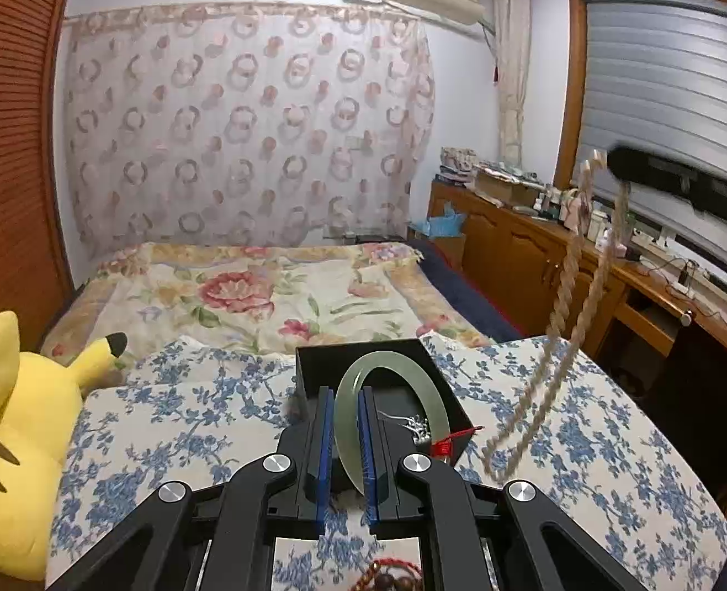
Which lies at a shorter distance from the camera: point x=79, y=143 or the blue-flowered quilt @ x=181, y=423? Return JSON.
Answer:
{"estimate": "blue-flowered quilt @ x=181, y=423"}
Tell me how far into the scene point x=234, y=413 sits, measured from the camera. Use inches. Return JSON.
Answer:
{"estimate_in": 11.8}
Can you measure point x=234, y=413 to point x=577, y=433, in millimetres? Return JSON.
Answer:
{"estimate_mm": 380}
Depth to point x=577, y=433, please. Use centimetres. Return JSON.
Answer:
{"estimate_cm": 31.5}
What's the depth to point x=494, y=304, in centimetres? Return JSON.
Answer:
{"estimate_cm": 180.1}
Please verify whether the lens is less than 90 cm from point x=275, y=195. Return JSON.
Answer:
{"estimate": false}
